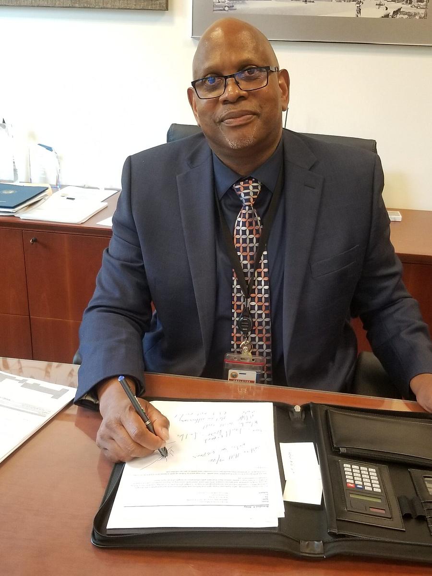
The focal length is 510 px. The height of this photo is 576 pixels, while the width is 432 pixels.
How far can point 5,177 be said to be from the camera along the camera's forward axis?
278 cm

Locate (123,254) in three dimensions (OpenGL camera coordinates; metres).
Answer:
(-0.25, 0.09, -1.39)

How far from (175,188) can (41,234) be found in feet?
3.71

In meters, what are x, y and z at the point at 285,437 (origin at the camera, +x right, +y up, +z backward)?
(0.13, -0.27, -0.92)

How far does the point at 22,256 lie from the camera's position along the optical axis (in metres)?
2.36

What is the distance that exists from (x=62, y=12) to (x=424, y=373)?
2378mm

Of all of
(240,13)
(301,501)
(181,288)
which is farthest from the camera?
(240,13)

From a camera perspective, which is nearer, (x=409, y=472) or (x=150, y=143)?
(x=409, y=472)

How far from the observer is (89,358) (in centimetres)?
112

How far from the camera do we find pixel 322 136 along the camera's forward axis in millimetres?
2232

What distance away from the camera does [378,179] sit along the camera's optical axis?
1.40 meters

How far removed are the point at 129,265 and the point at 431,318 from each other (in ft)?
4.62

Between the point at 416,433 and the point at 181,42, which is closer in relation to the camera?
the point at 416,433

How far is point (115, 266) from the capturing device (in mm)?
1378

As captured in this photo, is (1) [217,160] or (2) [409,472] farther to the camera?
(1) [217,160]

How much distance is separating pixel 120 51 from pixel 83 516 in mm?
2316

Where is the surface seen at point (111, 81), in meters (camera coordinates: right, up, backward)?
(-0.52, 1.03, -2.56)

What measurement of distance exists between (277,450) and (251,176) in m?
0.75

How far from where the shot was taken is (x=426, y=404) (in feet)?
3.42

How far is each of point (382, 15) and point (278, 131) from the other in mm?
1292

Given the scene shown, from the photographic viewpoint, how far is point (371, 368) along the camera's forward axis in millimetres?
1341

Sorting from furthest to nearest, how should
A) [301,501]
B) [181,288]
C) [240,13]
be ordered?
1. [240,13]
2. [181,288]
3. [301,501]

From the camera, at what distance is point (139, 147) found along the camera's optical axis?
8.75 ft
